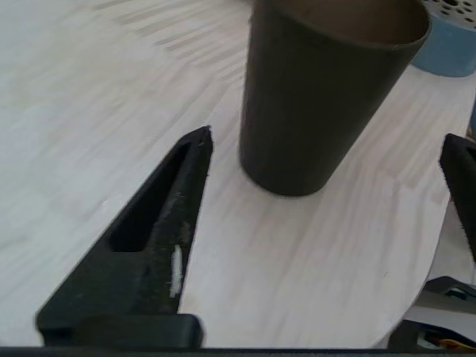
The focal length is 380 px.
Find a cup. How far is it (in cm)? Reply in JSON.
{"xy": [321, 75], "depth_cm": 15.5}
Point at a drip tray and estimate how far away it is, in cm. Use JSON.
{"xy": [453, 29], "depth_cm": 32.6}
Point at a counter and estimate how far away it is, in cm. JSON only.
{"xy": [40, 87], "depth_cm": 24.6}
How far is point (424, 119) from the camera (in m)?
0.33
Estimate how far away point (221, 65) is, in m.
0.31
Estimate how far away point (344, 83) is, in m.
0.16
